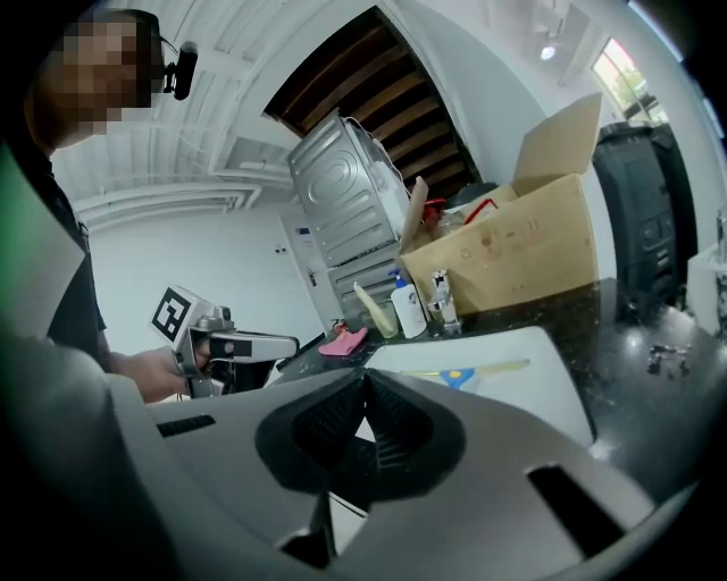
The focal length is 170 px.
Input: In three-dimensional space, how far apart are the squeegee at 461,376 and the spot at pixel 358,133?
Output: 118.3 centimeters.
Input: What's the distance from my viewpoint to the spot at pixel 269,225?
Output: 230.3 centimeters.
